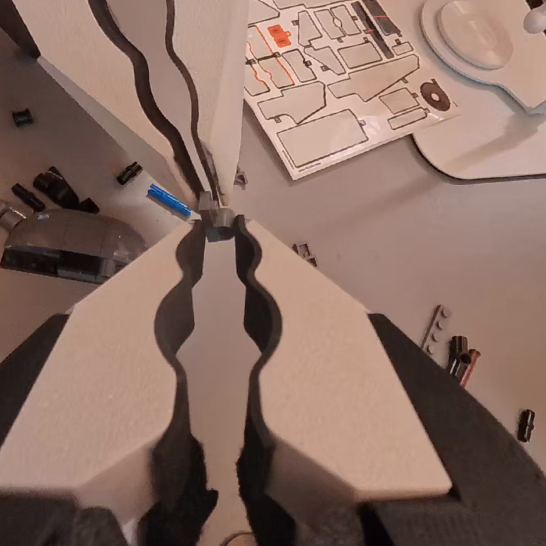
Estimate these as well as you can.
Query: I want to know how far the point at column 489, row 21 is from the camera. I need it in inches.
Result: Roughly 14.5 in.
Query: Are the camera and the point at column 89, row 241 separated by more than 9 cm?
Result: Yes.
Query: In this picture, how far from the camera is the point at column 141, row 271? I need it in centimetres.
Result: Somewhere near 10.3 cm.
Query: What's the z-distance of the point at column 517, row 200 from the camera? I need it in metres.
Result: Looks like 0.324 m.
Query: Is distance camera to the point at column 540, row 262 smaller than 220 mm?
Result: No.
